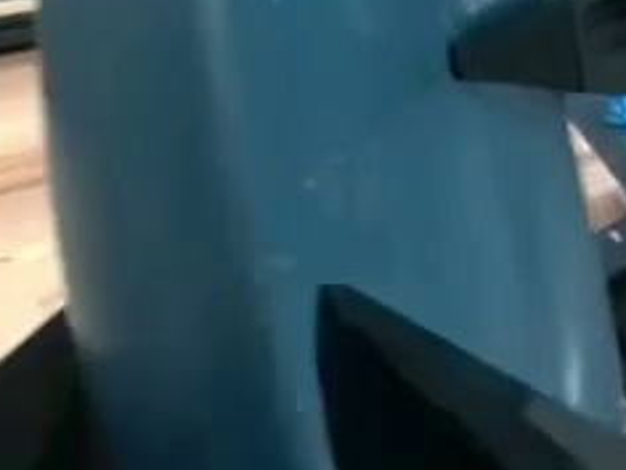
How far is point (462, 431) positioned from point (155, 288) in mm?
27

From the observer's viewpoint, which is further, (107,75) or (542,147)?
(542,147)

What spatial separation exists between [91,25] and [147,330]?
0.026 meters

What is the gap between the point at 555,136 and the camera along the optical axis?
278 millimetres

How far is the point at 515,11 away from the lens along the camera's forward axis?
0.256 metres

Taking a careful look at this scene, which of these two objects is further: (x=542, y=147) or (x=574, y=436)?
(x=542, y=147)

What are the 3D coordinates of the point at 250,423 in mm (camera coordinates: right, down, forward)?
(-5, 15, 71)

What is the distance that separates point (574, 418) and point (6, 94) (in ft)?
1.754

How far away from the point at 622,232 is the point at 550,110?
1.856 ft

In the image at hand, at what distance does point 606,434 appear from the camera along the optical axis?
7.4 cm

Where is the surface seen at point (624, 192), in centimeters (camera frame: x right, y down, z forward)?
(28.8, -4.3, 89.0)

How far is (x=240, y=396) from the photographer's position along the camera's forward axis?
0.230ft

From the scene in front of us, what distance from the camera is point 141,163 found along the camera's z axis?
2.67 inches

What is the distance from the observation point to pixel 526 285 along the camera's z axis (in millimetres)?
241

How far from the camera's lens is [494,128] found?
0.257 meters

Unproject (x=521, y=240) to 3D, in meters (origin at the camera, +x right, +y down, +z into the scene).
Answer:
(0.054, 0.001, 0.246)

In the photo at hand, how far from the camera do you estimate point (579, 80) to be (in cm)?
26.1

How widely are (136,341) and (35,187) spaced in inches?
19.16

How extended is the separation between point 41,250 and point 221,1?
47.3cm

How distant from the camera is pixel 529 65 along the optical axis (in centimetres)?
25.7
